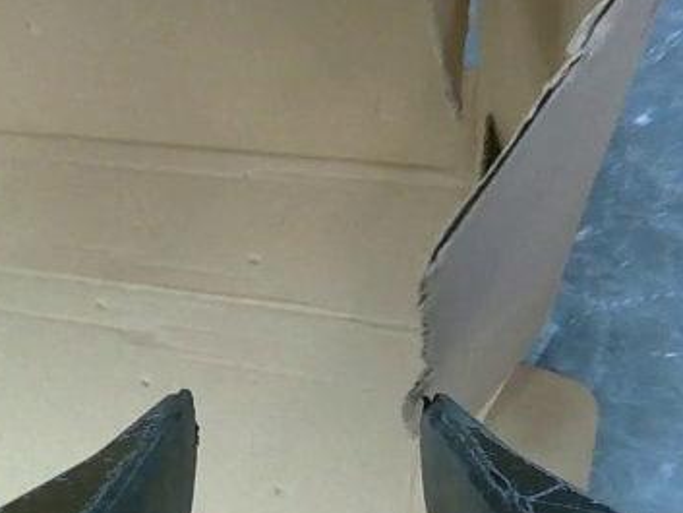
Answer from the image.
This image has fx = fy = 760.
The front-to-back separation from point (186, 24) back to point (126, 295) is 0.077 meters.
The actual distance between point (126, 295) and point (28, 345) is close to 0.048 meters.
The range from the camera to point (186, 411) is 0.134 meters.
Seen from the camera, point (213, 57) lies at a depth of 0.235 meters.
